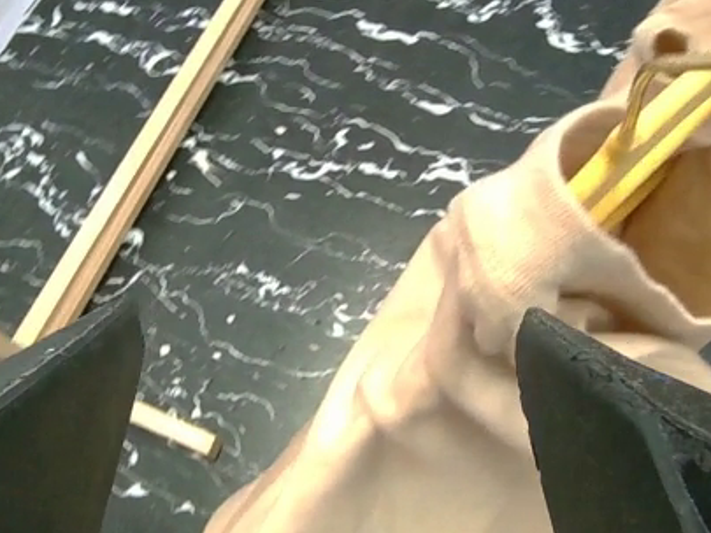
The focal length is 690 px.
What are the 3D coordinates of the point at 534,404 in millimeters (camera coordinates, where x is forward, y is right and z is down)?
(137, 35, 27)

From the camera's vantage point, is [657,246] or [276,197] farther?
[276,197]

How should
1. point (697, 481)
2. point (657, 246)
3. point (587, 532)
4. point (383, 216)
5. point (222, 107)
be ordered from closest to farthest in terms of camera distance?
point (697, 481)
point (587, 532)
point (657, 246)
point (383, 216)
point (222, 107)

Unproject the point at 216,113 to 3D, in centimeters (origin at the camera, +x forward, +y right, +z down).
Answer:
(53.9, -11.0, -12.2)

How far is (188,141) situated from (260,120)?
58 mm

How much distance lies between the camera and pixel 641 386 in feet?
0.325

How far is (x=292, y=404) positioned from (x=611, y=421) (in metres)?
0.367

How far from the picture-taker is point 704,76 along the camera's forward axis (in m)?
0.193

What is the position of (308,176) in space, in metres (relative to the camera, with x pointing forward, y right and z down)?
(0.516, -0.036, -0.068)

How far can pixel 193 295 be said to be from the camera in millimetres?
481

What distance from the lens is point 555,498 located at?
12.5cm

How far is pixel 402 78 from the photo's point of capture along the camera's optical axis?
0.549 m

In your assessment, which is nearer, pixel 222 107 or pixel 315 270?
pixel 315 270

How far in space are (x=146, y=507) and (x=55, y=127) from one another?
0.303 meters

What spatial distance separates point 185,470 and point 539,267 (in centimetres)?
32.4

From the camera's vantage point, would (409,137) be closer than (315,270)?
No

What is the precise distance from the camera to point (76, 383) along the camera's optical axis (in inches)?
4.45

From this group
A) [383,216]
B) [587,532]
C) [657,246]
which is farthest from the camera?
[383,216]

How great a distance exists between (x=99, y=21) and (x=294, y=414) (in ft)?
1.242

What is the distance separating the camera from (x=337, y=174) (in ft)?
1.692

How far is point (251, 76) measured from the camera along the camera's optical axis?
1.808 feet

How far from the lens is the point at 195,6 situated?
58.2cm

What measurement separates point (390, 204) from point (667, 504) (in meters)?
0.429
